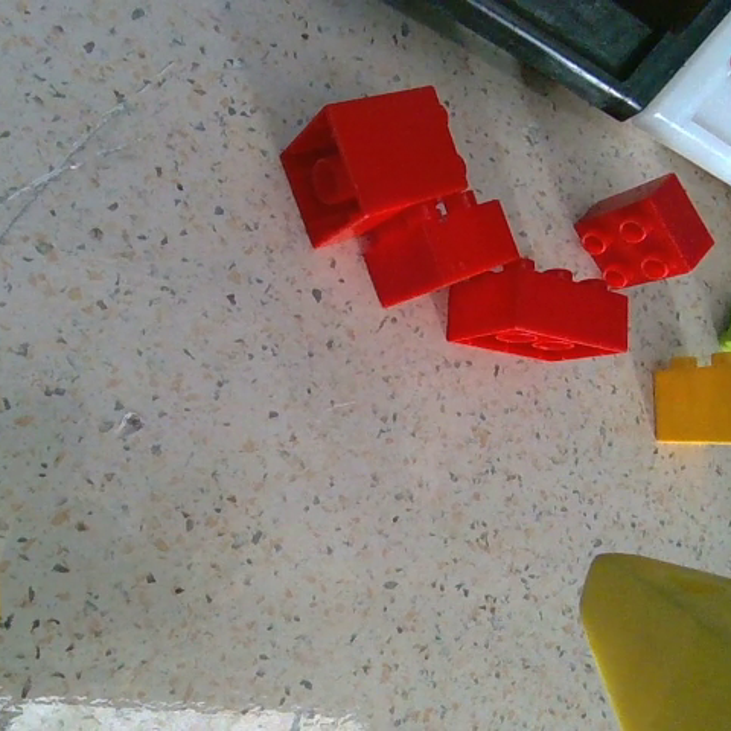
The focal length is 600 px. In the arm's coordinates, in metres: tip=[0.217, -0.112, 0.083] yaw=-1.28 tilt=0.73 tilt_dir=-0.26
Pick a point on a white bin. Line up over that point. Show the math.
White bin: at (721, 107)
Spot straight below the gripper: (173, 524)
Offset right in the image ≈ 0.181 m
Offset up in the image ≈ 0.141 m
Image right, in the arm's axes = (cos(yaw), sin(yaw)) = (cos(-1.28), sin(-1.28)) = (0.287, -0.958)
Image up, in the arm's axes = (-sin(yaw), cos(yaw)) = (0.958, 0.287)
Move = offset right × image right + offset up × image up = 0.181 × (0.287, -0.958) + 0.141 × (0.958, 0.287) = (0.187, -0.133) m
Target = tip + move = (0.217, -0.112) + (0.187, -0.133) = (0.404, -0.245) m
Distance to move = √(0.187² + (-0.133)²) = 0.229 m
Lined up before the move (within 0.02 m)? 0.229 ≥ 0.02, so no
